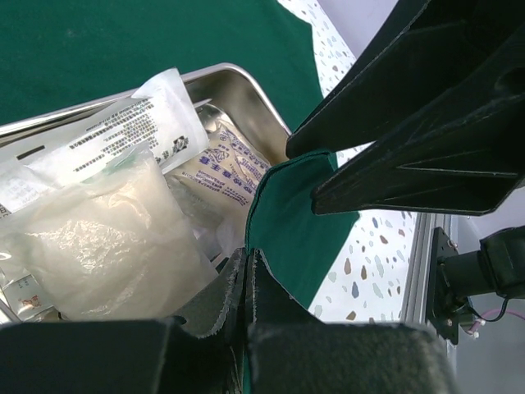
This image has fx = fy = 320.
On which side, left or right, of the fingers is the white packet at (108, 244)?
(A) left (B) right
(A) left
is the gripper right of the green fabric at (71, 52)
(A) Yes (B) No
(A) Yes
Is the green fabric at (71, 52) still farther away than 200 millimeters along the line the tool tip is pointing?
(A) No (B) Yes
(A) No
